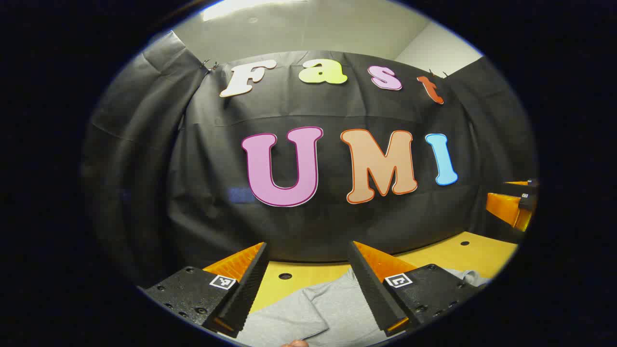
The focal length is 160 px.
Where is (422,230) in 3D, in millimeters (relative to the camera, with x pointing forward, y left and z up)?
(479, -478, -263)

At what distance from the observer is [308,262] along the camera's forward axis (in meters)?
0.575

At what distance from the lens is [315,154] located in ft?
1.787

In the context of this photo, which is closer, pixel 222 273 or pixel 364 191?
pixel 222 273

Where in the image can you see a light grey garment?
[318, 313]

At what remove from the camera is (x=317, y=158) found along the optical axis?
56.7cm

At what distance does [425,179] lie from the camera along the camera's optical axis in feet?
1.692

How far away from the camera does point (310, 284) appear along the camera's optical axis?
16.30 inches

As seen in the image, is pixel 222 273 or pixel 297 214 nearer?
pixel 222 273

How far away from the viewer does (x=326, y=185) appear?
0.557 metres

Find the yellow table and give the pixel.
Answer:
[463,253]

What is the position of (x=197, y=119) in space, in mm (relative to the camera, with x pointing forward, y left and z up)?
(562, 538, 311)

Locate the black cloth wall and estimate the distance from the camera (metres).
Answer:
(308, 202), 0.558 metres

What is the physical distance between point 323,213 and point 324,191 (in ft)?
0.311

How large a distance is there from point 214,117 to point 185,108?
22.2 cm

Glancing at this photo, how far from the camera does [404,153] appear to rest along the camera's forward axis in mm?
549

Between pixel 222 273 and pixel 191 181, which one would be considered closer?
pixel 222 273

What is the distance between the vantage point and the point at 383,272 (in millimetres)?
76

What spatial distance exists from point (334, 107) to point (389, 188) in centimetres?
44.6

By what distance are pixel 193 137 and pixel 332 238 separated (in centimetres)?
78.5
